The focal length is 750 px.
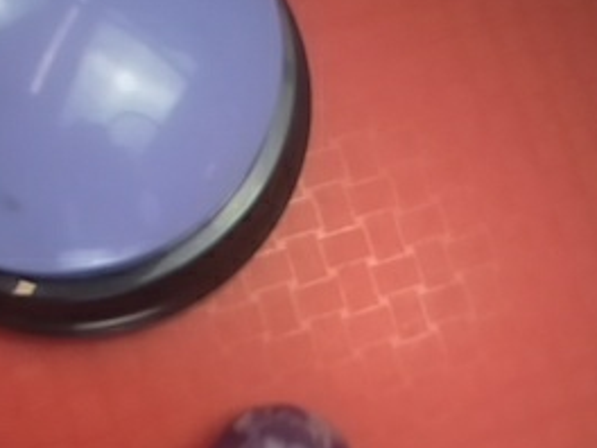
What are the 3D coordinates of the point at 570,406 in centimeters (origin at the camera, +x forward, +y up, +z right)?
(15.1, -3.7, 5.6)

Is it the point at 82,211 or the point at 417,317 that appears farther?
the point at 417,317

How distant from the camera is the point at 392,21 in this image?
0.160 meters

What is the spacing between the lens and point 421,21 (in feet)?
0.529

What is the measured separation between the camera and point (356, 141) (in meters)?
0.154

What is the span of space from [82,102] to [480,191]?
0.273 feet

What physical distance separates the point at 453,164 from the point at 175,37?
67 mm

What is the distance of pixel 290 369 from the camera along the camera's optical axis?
14.3 cm

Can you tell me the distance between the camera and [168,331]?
141mm

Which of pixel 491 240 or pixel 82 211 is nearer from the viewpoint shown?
pixel 82 211

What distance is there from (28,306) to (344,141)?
0.227ft

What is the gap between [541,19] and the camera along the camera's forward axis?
0.166m

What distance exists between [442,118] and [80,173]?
0.079m

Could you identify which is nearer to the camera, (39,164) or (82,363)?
(39,164)

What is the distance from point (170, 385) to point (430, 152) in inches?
2.76

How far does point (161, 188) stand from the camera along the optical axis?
11.3 cm

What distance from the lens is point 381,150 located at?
154mm

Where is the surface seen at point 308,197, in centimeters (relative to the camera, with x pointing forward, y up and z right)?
(15.0, 0.5, 0.2)

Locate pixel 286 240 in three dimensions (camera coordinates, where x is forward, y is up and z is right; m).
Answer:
(0.148, -0.003, -0.002)

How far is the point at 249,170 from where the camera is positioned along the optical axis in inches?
4.68

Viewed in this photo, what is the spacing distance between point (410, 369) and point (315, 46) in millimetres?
68
